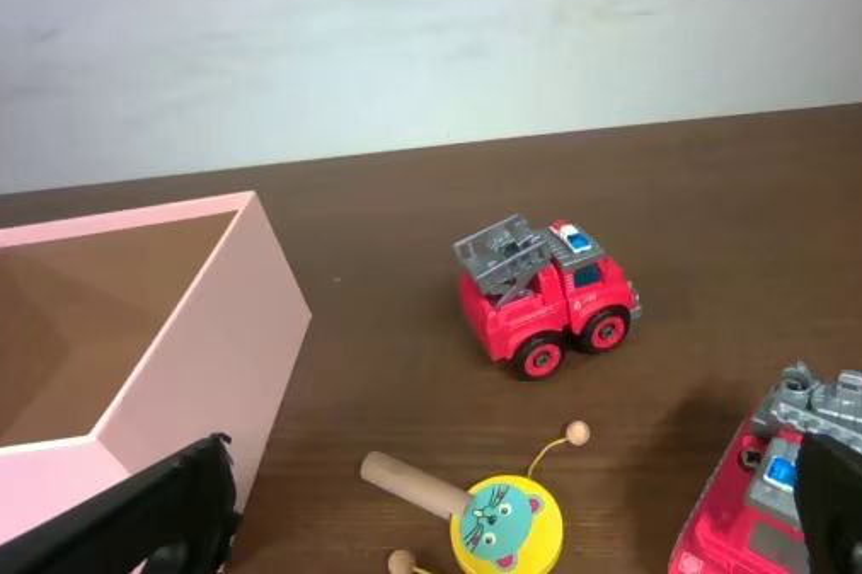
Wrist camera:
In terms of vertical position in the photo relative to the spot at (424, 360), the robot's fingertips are further down.
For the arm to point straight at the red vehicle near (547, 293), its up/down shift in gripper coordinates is 6.8 cm down.
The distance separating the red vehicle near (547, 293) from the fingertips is 20.9 cm.
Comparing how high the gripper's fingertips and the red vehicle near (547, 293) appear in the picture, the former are lower.
